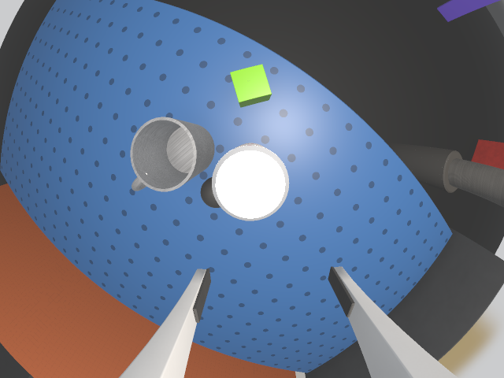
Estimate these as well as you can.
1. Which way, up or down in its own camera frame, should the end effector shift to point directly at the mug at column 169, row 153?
up
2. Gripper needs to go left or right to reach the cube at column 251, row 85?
left
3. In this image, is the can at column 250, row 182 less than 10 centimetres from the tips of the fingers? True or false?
true
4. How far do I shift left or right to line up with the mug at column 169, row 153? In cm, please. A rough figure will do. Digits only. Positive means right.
-13
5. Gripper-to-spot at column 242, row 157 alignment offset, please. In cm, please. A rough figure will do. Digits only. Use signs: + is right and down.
-2, -6
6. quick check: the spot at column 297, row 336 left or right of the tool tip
right
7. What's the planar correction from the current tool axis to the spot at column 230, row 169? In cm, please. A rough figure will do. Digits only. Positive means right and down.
-3, -5
